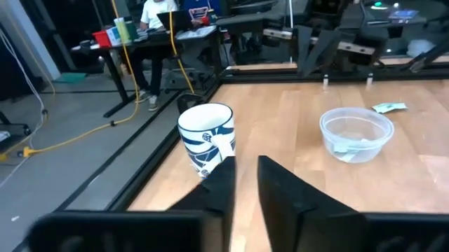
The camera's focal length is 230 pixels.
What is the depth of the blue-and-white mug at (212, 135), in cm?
33.8
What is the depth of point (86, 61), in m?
4.302
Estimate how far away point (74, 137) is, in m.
2.442
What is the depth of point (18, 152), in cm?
235.2
